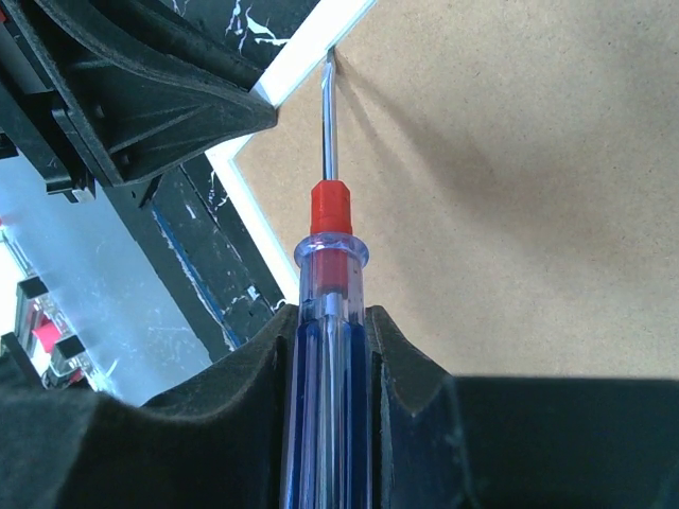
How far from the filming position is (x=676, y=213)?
0.14 metres

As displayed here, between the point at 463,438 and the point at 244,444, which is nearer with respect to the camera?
the point at 463,438

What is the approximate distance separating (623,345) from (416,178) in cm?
10.2

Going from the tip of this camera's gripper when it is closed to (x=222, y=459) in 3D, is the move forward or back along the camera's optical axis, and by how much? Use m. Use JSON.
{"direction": "back", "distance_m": 0.092}

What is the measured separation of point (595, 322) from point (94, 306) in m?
0.58

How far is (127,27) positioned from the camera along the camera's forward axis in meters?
0.19

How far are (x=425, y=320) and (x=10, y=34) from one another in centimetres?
19.2

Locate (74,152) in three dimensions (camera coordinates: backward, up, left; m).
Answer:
(-0.196, 0.043, 0.111)

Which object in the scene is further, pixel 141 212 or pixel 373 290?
pixel 141 212

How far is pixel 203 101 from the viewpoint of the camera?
0.21 meters

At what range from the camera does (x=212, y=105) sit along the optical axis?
21.0cm

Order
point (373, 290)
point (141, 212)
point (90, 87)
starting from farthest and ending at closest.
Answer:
point (141, 212) → point (373, 290) → point (90, 87)

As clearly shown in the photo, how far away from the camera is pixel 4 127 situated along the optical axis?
16.8 centimetres

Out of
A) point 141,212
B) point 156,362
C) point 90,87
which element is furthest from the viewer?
point 156,362

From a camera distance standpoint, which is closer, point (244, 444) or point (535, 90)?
point (244, 444)

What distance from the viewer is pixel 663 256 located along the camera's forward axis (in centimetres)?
14.4

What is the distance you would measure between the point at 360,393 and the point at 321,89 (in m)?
0.15

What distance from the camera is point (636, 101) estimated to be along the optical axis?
13.4cm

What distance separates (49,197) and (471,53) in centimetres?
54.1

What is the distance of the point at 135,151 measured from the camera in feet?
0.70

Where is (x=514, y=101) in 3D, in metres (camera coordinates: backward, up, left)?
(-0.157, 0.053, -0.061)

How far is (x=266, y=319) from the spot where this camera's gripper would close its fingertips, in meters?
0.20

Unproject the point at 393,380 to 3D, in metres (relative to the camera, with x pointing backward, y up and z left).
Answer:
(-0.082, -0.023, -0.010)

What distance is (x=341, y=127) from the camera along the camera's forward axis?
0.693ft

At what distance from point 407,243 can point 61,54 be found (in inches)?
5.91

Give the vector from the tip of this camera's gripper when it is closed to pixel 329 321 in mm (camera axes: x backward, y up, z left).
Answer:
(26, 1, 0)

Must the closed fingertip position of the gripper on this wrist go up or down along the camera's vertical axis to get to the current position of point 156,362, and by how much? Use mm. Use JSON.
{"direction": "down", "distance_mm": 100}
